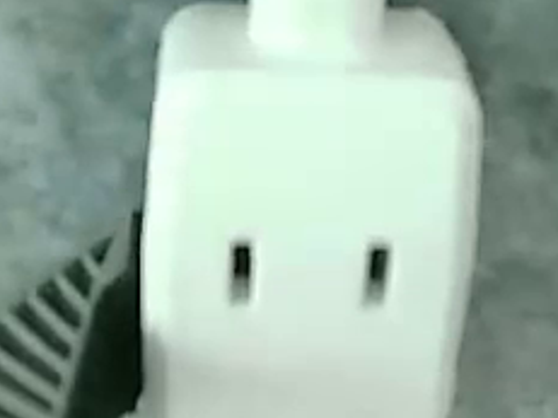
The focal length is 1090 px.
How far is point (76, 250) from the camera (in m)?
0.120
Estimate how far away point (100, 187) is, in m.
0.117
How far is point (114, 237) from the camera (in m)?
0.114
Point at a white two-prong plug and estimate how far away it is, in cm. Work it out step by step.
Pixel: (307, 245)
Edge pixels: (146, 220), (474, 240)
Size in pixels = sqrt((474 - 146)^2 + (240 - 220)^2) = 329 px
True size ≈ 2.9 cm
Depth = focal length * true size / size in pixels = 1090 * 2.9 / 329 = 9.6 cm
